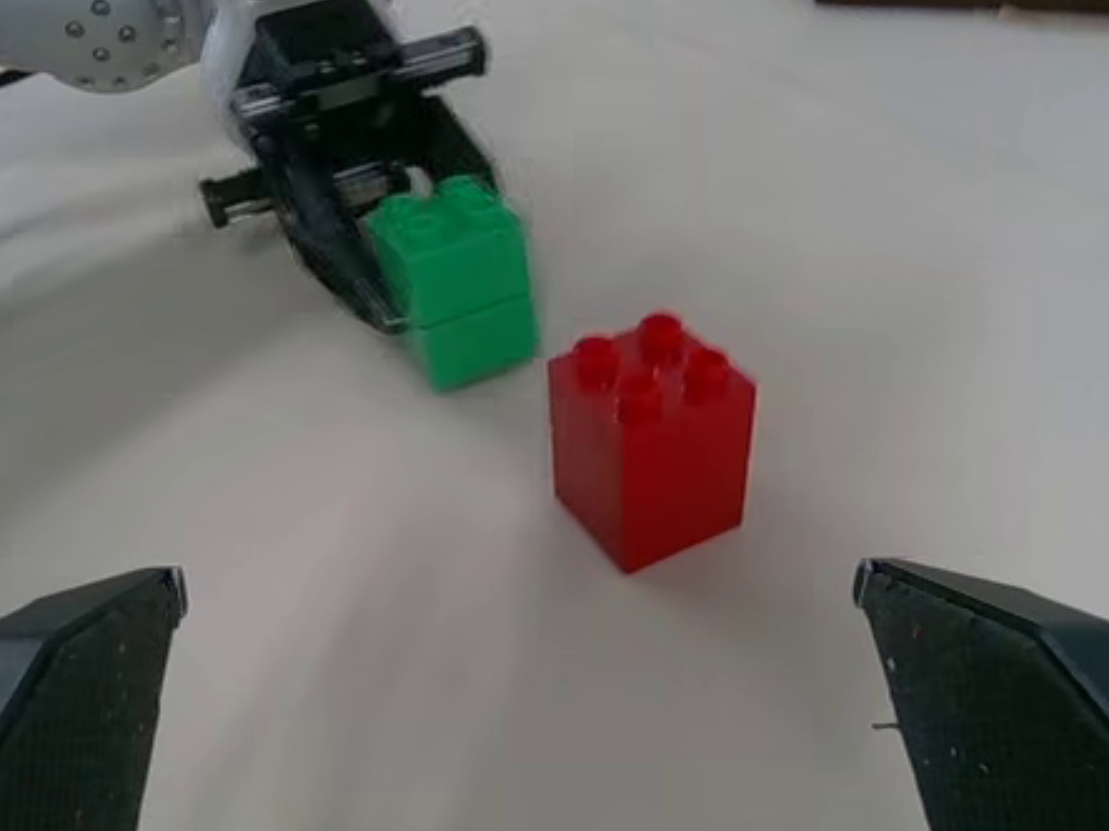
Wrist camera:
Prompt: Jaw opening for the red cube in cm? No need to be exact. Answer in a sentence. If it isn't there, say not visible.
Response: I'd say 4cm.

